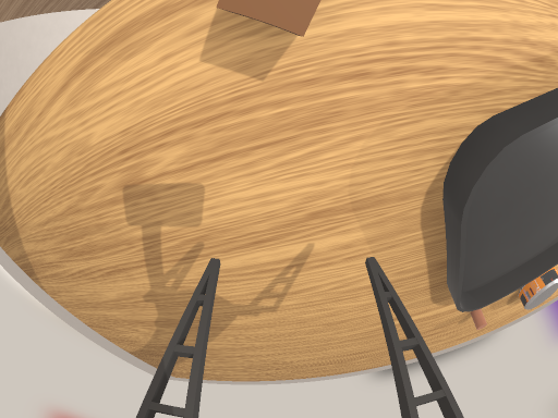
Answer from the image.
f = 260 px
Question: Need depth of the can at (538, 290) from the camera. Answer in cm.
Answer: 24 centimetres

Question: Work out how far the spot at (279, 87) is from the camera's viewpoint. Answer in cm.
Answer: 13 centimetres

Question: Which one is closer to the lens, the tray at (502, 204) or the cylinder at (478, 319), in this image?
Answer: the tray

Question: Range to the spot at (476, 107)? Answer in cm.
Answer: 12 centimetres

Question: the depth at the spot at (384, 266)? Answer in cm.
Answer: 22 centimetres

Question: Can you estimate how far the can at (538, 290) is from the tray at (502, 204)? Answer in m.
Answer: 0.25 metres

